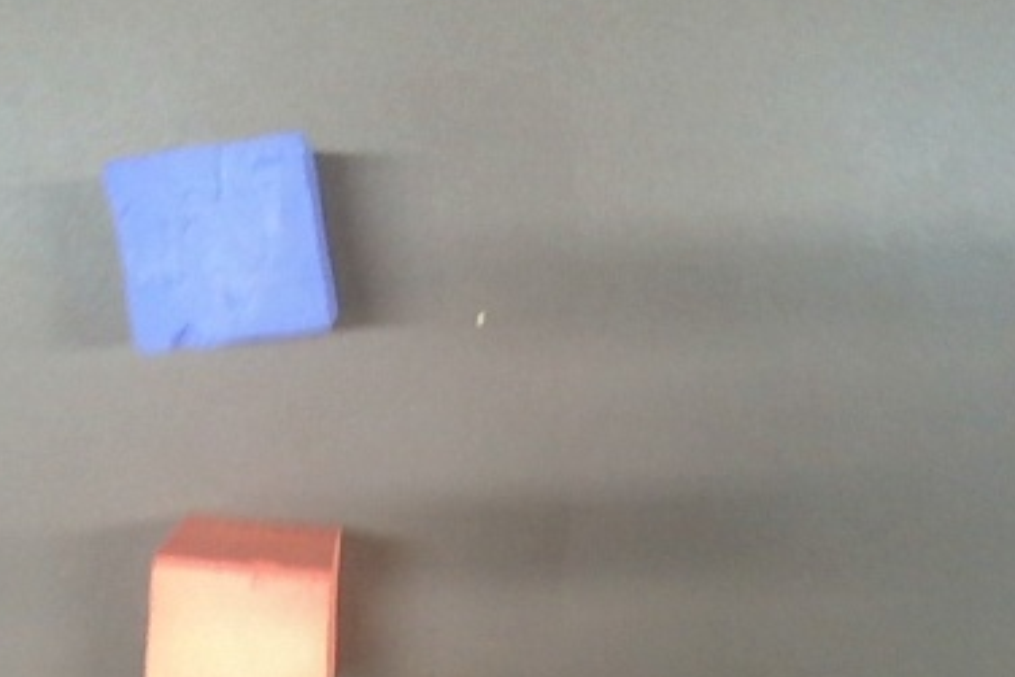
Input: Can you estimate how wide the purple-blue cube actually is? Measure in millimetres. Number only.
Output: 60
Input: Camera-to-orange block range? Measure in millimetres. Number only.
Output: 343
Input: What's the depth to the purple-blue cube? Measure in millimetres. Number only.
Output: 315
